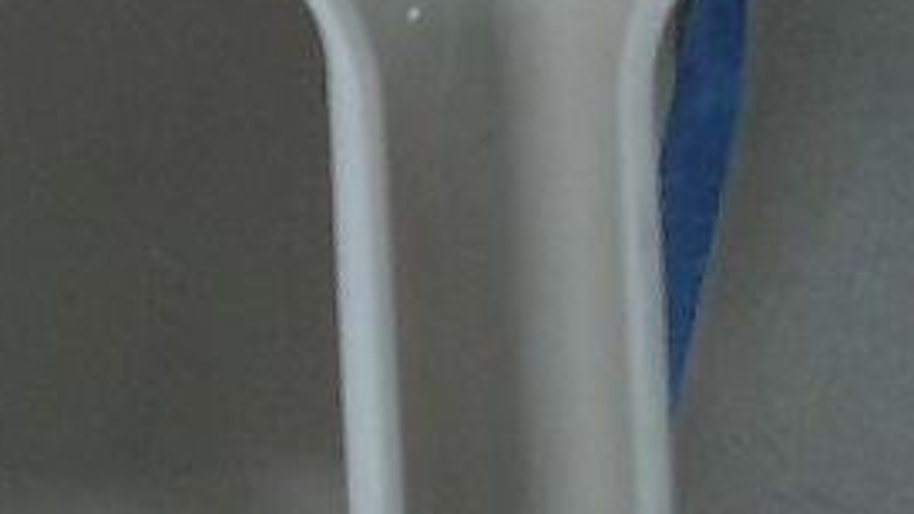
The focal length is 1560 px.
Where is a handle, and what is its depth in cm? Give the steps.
Position in the image: (488, 25)
Edges: (349, 457), (668, 456)
Apparent size = √((668 − 349)² + (457 − 456)²) = 319 px
Physical size ≈ 3.1 cm
Depth = focal length × physical size ÷ apparent size = 1560 × 3.1 ÷ 319 = 15.2 cm
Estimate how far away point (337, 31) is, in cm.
14.5
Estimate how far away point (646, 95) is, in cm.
15.0
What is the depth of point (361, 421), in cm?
14.0
